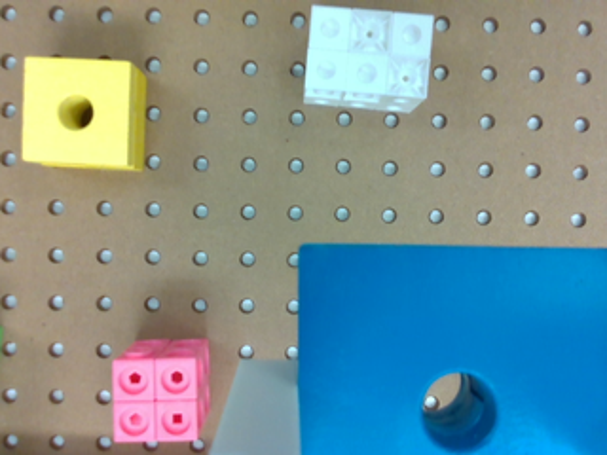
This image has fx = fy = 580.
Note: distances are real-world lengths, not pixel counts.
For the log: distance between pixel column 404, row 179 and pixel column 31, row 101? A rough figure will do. ~7 inches
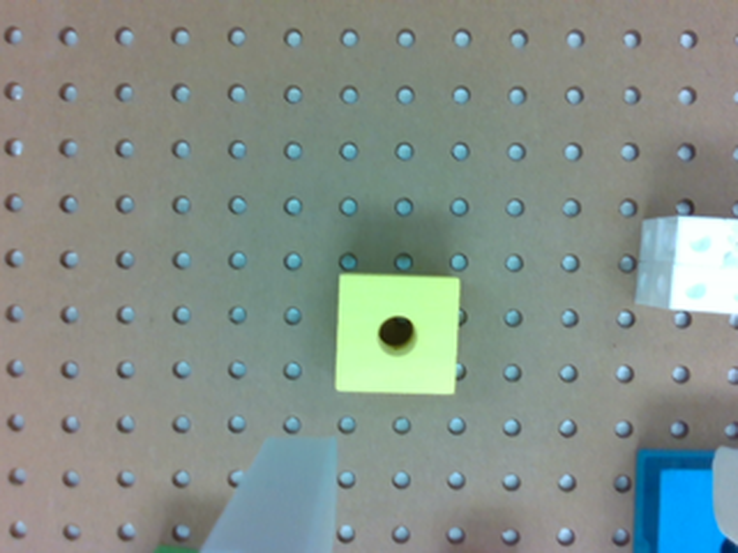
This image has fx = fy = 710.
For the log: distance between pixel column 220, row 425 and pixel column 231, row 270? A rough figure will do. ~3 inches
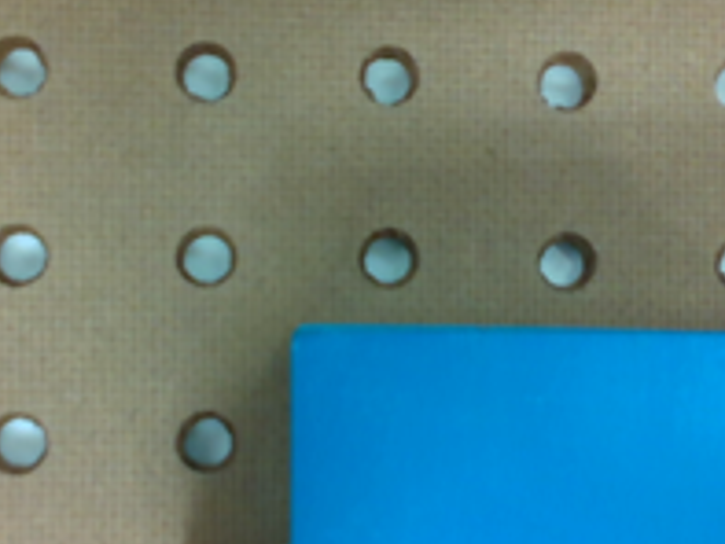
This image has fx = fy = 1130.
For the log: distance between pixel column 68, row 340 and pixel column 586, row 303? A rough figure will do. ~3 inches
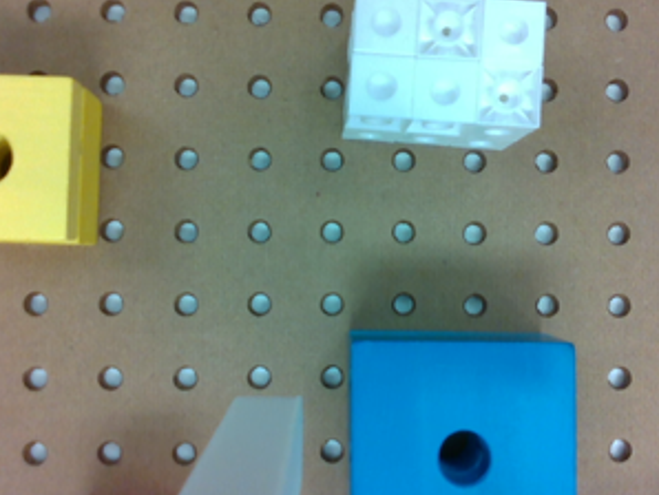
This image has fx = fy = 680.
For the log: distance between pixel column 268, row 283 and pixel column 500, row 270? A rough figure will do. ~3 inches
